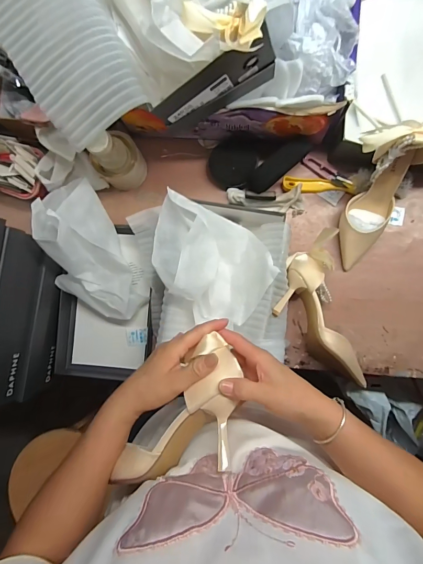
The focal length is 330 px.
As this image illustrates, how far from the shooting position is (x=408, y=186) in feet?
1.984

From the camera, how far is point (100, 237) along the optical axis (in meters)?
0.609

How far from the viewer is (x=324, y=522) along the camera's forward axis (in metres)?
0.249

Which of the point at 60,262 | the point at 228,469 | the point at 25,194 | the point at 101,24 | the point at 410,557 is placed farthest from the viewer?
the point at 25,194

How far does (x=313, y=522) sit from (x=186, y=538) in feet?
0.319

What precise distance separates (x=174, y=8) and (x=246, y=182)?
0.297 meters

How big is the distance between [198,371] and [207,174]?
43.0 cm

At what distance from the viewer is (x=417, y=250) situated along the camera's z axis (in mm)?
629

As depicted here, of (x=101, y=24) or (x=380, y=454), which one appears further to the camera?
(x=101, y=24)

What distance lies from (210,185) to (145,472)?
1.650ft

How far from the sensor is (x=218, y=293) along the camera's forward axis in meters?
0.622

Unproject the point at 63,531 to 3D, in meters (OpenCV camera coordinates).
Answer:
(-0.152, 0.256, 0.338)

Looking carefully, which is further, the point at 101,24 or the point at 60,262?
the point at 60,262

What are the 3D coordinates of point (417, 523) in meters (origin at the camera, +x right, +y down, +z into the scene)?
(0.215, 0.252, 0.345)

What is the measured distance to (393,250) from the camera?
2.050 feet

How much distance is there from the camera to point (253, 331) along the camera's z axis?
0.568 metres

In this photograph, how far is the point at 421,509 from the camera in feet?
1.134

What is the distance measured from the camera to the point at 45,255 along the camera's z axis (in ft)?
1.955

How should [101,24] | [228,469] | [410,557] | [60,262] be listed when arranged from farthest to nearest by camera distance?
[60,262] → [101,24] → [228,469] → [410,557]

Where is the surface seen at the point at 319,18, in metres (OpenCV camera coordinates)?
(0.155, -0.380, 0.477)

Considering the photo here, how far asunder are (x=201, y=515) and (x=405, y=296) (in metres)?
0.535

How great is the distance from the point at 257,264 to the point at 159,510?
0.395m

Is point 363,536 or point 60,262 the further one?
point 60,262
